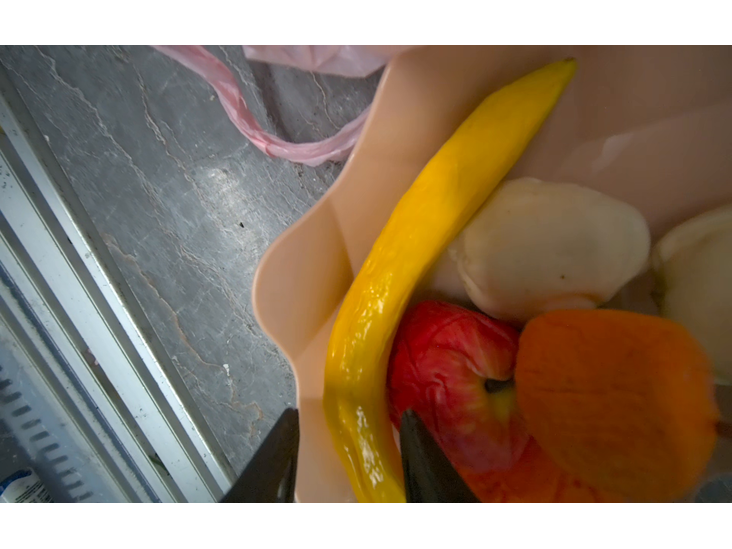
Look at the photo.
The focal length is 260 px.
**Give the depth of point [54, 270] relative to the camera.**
about 6.5 in

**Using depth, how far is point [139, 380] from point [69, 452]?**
about 3.4 in

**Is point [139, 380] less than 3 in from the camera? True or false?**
false

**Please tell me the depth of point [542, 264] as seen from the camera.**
about 3.8 in

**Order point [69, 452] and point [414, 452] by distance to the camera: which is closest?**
point [414, 452]

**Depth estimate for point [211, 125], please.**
about 5.8 in

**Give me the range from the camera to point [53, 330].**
about 6.9 in

